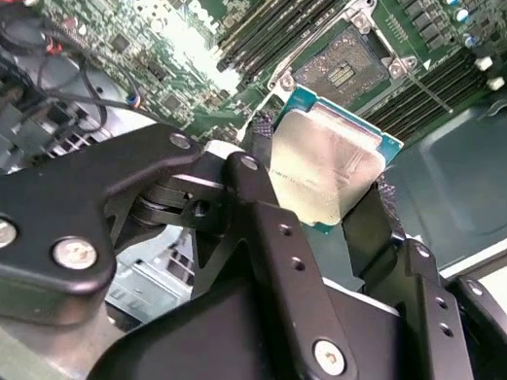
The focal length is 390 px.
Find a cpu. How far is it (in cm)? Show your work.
Pixel: (327, 165)
Opposite edges: (272, 136), (366, 190)
Apparent size = √((366 - 272)² + (190 - 136)²) = 108 px
Actual size ≈ 4.2 cm
Distance from the camera = focal length · actual size / apparent size = 390 · 4.2 / 108 = 15.2 cm
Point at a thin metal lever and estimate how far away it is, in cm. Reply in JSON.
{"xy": [439, 101], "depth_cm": 31.3}
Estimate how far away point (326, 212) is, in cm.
15.7
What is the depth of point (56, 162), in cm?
7.5
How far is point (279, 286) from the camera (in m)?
0.07
